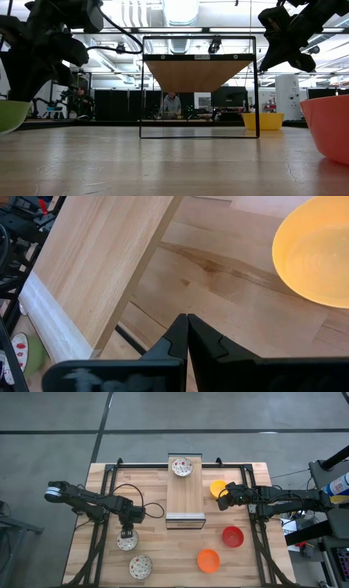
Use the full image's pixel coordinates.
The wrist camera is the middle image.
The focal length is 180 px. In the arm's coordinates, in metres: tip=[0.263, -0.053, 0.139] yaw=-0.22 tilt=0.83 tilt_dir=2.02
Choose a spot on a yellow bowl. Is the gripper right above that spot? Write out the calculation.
Yellow bowl: pixel (319, 250)
Spot straight below the gripper: (246, 333)
Gap right in the picture ≈ 0.089 m
Gap up in the picture ≈ 0.091 m
Picture right, in the arm's axes = (cos(yaw), sin(yaw)) = (cos(-0.22), sin(-0.22)) = (0.976, -0.218)
Picture up, in the arm's axes = (-sin(yaw), cos(yaw)) = (0.218, 0.976)
Move = gap right * picture right + gap up * picture up = 0.089 * (0.976, -0.218) + 0.091 * (0.218, 0.976) = (0.107, 0.069) m
New position = tip + move = (0.263, -0.053) + (0.107, 0.069) = (0.370, 0.016) m
Length of the move = sqrt(0.107^2 + 0.069^2) = 0.127 m
Lined up (within 0.02 m)? 0.127 >= 0.02, so no
